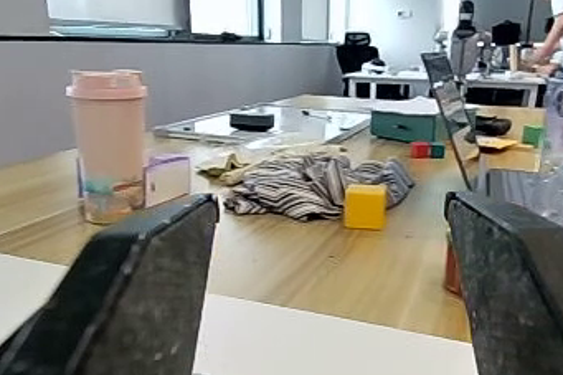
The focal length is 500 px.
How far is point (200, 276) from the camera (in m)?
0.09
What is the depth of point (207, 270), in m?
0.10
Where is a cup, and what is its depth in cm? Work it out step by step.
Position in the image: (106, 96)
Endpoints: (78, 147), (142, 147)
Size in the image = 142 - 78 = 64 px
Actual size ≈ 7.4 cm
Depth = focal length × actual size / size in the image = 500 × 7.4 / 64 = 57.8 cm
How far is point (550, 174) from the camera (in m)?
0.50
